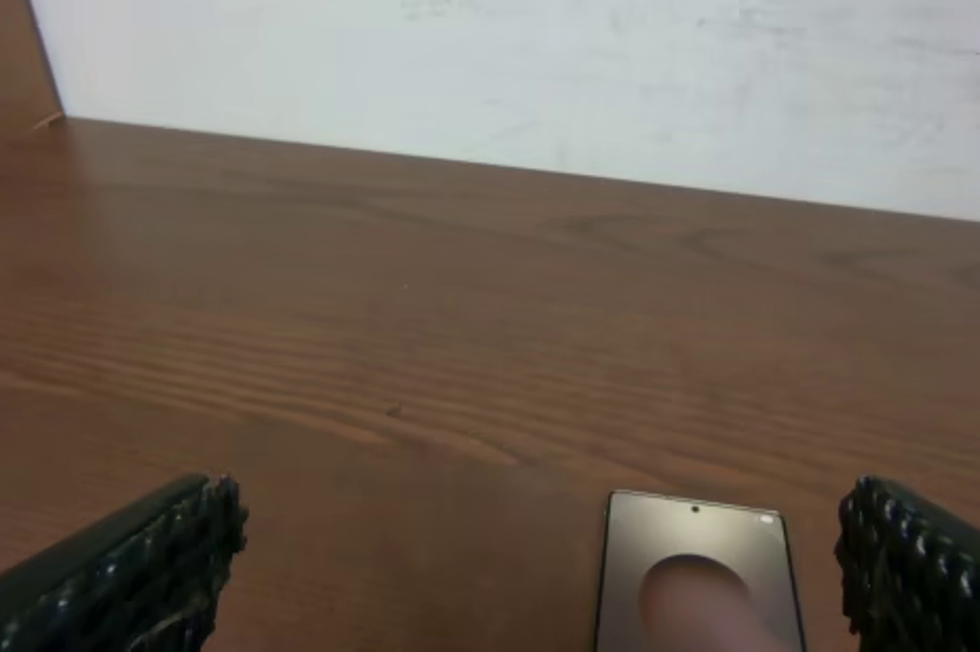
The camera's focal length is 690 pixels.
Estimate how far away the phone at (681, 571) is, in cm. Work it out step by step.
True size ≈ 7.6 cm
Opposite edges: (602, 571), (790, 571)
Size in pixels = 790 − 602 = 188 px
Depth = focal length × true size / size in pixels = 690 × 7.6 / 188 = 27.9 cm
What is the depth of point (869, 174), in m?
0.584
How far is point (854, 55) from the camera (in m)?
0.537
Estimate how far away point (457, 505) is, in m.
0.299
